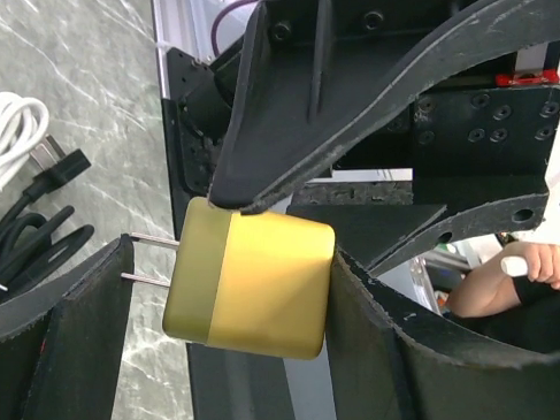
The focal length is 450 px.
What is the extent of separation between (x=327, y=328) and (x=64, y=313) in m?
0.08

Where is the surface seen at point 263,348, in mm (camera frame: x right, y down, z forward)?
(-5, 37, 123)

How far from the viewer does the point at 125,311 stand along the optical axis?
131 mm

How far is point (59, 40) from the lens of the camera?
41.5 centimetres

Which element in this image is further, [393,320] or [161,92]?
[161,92]

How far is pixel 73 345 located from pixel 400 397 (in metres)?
0.06

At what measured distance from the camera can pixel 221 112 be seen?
1.554 ft

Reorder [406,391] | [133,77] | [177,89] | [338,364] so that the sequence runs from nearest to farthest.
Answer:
[406,391] → [338,364] → [133,77] → [177,89]

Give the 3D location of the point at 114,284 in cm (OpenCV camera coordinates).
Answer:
(-4.4, 2.0, 11.6)

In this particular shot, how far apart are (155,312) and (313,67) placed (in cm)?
29.9

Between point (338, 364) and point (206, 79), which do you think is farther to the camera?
point (206, 79)

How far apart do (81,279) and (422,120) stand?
0.13 m

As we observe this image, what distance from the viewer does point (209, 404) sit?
37.7 centimetres

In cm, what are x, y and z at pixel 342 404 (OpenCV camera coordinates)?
(1.6, 4.9, 11.7)

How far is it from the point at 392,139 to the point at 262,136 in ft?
0.29

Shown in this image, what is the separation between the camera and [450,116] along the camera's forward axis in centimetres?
17.1

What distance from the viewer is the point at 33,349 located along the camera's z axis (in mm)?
73

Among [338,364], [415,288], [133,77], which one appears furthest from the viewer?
[415,288]

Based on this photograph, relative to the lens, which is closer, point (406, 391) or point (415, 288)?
point (406, 391)

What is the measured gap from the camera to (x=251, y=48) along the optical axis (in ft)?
0.45

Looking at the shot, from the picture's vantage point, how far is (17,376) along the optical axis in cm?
6.8

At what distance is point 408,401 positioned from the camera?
0.07 m

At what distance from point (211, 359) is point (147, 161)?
0.20 metres
